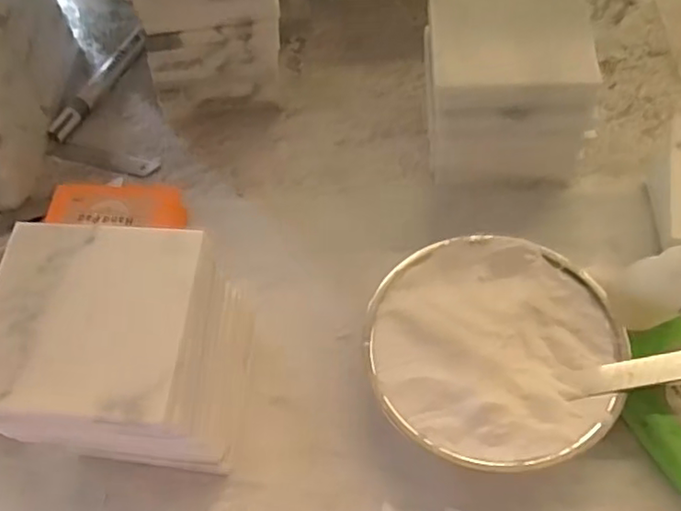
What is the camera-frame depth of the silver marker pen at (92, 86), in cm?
54.4
